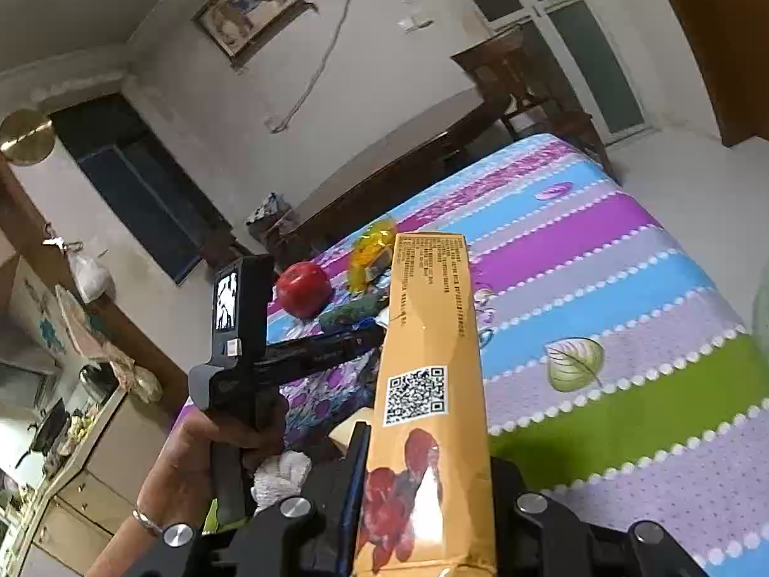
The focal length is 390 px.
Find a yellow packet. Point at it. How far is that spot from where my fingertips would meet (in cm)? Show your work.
Where the fingertips would meet: pixel (418, 447), depth ≈ 12.9 cm
Yellow packet: pixel (427, 533), depth ≈ 6.5 cm
Ahead = object depth − fingertip depth = 6.5 − 12.9 = -6.4 cm
Right of the fingertips ≈ 0.1 cm
Down from the fingertips ≈ -0.1 cm
Distance = √(ahead² + right² + down²) = √((-6.4)² + 0.1² + (-0.1)²) = 6.4 cm
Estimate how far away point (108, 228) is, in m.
1.29
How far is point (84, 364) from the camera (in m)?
1.34
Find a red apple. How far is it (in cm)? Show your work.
Location: (303, 287)
Edges: (284, 309), (323, 270)
Span in the image = √((323 − 284)² + (309 − 270)²) = 55 px
Physical span ≈ 7.4 cm
Distance = focal length × physical span ÷ span in the image = 390 × 7.4 ÷ 55 = 52.5 cm
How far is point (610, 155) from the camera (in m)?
1.84
